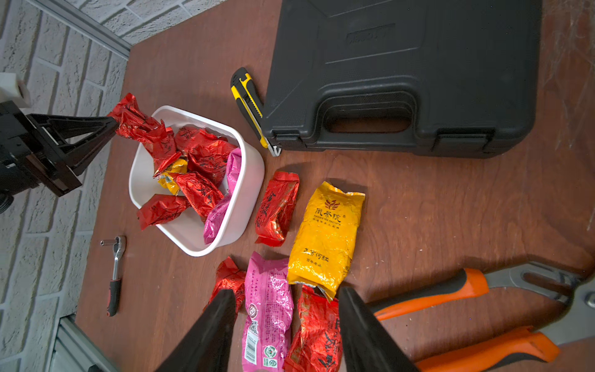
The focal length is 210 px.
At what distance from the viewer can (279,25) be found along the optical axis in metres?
0.246

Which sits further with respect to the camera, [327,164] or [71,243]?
[71,243]

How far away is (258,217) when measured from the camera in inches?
10.89

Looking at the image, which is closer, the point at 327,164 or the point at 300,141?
the point at 300,141

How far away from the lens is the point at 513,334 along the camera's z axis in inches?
6.45

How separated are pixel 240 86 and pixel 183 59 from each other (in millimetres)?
220

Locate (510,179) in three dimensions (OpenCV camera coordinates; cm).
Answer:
(19.7, -0.3, 18.4)

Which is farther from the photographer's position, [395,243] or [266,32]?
[266,32]

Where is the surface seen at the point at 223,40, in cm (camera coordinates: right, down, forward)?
(-12.3, -25.2, 39.6)

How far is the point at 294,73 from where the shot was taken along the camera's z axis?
0.227 m

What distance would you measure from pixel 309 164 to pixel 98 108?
27.43 inches

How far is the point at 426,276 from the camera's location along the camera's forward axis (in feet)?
0.662

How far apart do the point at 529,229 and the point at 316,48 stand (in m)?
0.244

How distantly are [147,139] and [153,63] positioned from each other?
0.301 metres

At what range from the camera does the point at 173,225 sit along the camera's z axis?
0.314 metres

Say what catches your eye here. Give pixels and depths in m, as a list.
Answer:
- red tea bag (137, 124): 0.314 m
- storage box (193, 247): 0.276 m

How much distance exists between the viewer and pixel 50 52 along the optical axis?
523 mm

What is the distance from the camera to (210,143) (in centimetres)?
30.9
